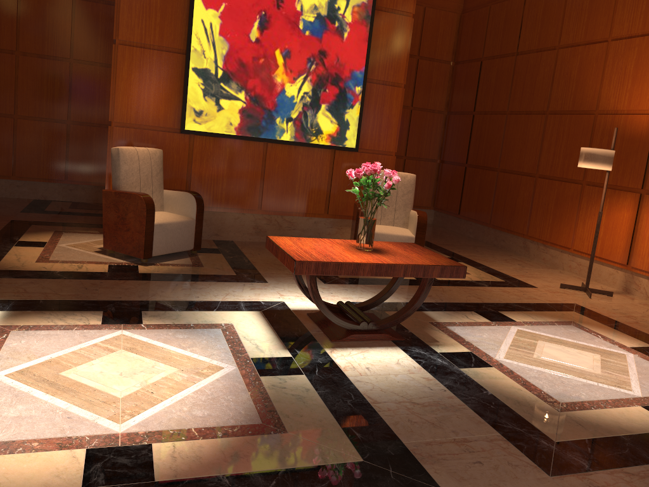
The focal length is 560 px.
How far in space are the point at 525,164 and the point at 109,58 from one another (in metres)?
5.71

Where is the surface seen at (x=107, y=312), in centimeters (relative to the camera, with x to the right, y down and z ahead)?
(-139, 58, 359)

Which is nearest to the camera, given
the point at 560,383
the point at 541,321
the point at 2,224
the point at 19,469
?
the point at 19,469

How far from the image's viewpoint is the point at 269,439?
2320mm

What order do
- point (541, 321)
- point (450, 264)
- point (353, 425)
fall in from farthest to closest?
point (541, 321), point (450, 264), point (353, 425)

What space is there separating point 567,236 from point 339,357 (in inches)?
174

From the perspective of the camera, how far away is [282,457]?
2.20 meters

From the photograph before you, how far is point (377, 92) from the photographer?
6.50m

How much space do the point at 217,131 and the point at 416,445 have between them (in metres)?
4.28

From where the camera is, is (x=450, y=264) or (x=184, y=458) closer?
(x=184, y=458)

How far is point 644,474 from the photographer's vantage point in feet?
7.82

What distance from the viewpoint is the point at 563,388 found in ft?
10.5

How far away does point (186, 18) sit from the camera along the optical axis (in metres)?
5.68

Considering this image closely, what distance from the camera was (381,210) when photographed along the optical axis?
616 cm

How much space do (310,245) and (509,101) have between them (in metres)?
5.21

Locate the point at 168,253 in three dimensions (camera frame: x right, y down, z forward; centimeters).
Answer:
(-148, 31, 532)

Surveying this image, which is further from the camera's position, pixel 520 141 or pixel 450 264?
pixel 520 141

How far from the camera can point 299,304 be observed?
422 cm

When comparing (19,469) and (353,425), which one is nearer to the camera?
(19,469)

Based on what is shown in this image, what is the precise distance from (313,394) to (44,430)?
1188 millimetres

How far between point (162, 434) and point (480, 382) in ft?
5.78

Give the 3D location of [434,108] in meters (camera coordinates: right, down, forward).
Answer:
(1.80, -1.85, 9.21)

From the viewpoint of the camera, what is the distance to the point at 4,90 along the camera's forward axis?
7.17 meters
